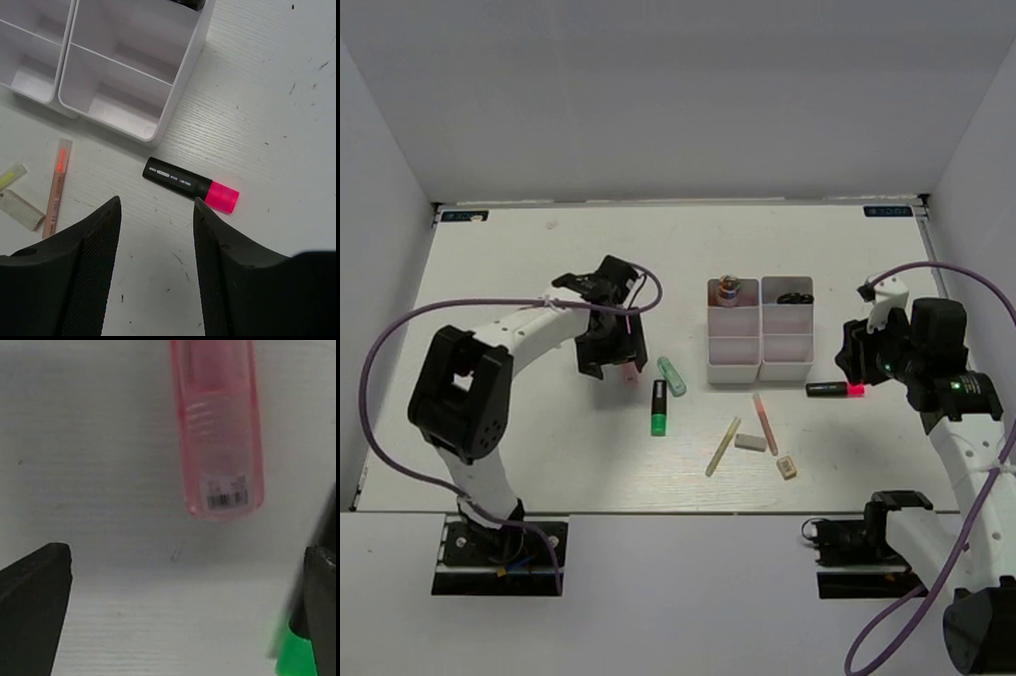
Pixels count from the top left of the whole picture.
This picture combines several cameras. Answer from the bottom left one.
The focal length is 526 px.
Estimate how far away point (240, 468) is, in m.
0.166
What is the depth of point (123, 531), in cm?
19.4
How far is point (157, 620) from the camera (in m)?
0.227
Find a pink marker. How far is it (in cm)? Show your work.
Pixel: (215, 387)
Opposite edges: (175, 384), (255, 377)
Size in pixels = √((255 - 175)² + (384 - 377)²) = 80 px
Physical size ≈ 2.3 cm
Distance = focal length × physical size / size in pixels = 526 × 2.3 / 80 = 15.1 cm
